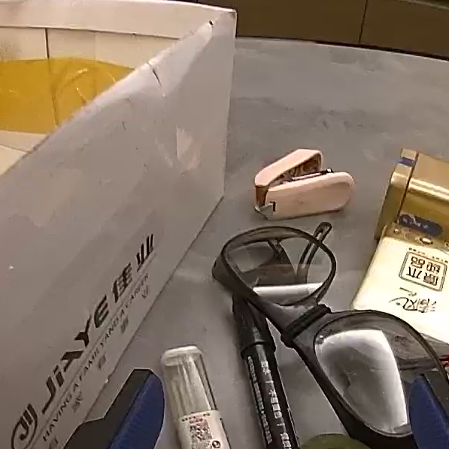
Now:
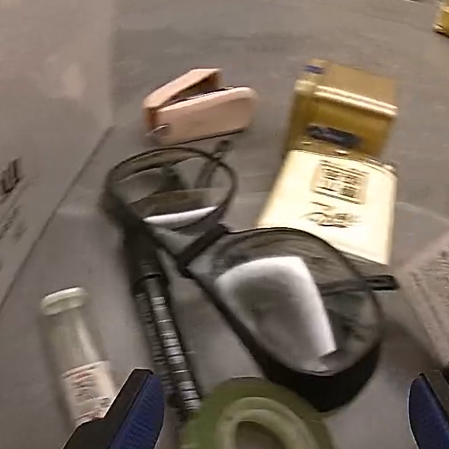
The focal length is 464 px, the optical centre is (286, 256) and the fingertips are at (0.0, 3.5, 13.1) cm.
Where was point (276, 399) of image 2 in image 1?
out of view
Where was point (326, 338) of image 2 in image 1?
[401, 404]
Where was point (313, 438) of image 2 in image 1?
out of view
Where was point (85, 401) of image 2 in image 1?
[198, 442]
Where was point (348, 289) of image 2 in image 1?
[423, 366]
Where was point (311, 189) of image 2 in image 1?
[399, 276]
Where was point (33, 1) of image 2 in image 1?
[170, 103]
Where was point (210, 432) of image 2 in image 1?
out of view
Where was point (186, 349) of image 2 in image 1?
[285, 406]
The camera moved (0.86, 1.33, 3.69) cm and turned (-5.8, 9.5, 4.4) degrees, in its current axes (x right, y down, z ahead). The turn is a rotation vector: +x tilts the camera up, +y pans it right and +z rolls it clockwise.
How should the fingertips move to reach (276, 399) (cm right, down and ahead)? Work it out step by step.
Match in image 1: out of view, so can't triangulate
Depth by eye: about 14.1 cm
Right of the camera: about -0.3 cm
Down from the camera: about 4.5 cm
Offset = (right, down, depth) - fingertips = (-0.3, 4.5, 14.1) - (0.0, 3.5, 13.1) = (-0.3, 1.0, 1.0) cm
Would closing now pinch that exact spot? maybe
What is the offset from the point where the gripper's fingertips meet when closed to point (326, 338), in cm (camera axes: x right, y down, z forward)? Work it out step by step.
Match in image 1: (401, 404)
Lens distortion: too large to triangulate
Depth by eye: about 15.0 cm
Right of the camera = (x - centre x) * depth / focal length = (326 - 286) * 15.0 / 464 = 1.3 cm
Down from the camera = (y - centre y) * depth / focal length = (338 - 256) * 15.0 / 464 = 2.7 cm
Offset = (right, down, depth) - fingertips = (1.3, 2.7, 15.0) - (0.0, 3.5, 13.1) = (1.3, -0.8, 1.9) cm
Would closing now pinch that exact spot? no
